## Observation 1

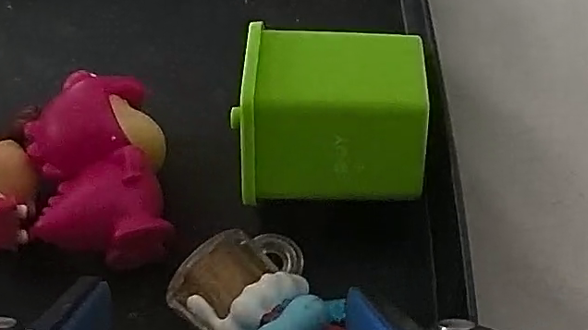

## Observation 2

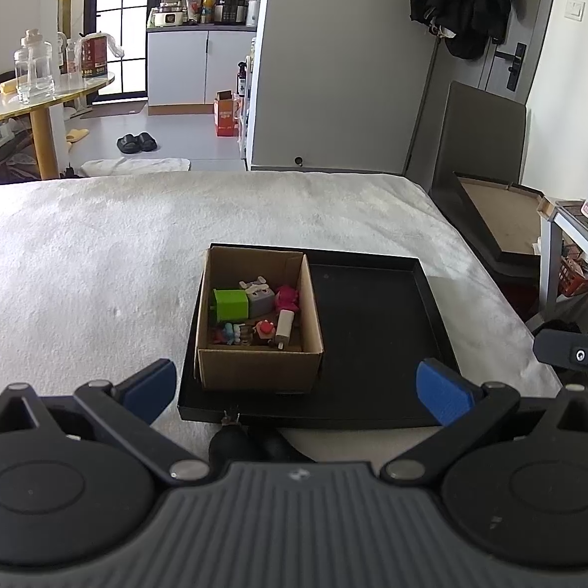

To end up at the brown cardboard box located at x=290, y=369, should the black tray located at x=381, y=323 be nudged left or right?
Left.

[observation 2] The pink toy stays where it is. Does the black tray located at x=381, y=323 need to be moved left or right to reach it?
Left.

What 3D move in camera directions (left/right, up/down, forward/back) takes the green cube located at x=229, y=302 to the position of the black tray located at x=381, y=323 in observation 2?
Right by 24.1 centimeters / down by 4.3 centimeters / forward by 9.4 centimeters.

